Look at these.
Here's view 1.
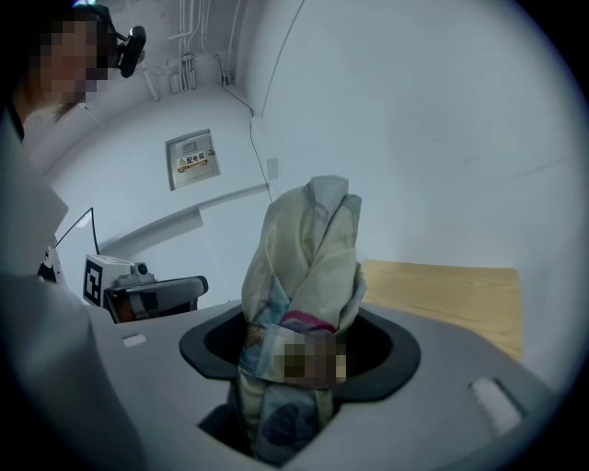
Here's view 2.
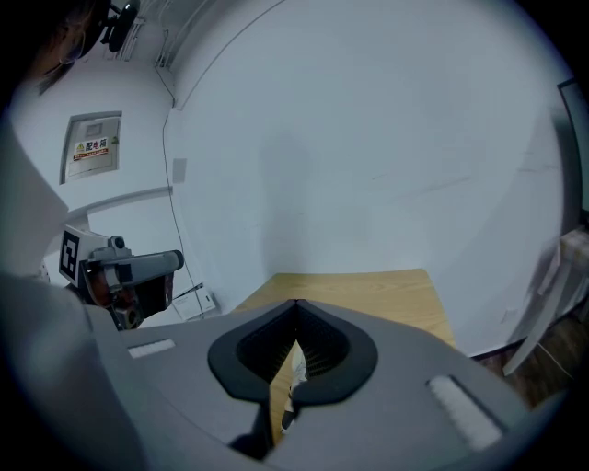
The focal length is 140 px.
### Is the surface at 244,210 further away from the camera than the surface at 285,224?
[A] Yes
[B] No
A

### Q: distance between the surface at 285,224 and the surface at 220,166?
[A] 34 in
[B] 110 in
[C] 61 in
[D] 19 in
D

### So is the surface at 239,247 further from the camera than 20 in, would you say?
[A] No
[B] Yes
B

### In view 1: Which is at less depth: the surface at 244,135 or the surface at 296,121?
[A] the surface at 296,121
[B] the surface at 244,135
A

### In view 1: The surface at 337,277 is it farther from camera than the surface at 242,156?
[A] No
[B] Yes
A

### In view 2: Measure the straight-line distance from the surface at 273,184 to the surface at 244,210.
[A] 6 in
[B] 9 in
B

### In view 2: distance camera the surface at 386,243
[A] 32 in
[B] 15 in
B

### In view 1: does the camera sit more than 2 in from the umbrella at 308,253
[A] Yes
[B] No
A

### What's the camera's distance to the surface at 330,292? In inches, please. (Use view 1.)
3 in.

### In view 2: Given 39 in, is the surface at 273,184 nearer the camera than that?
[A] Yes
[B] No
A

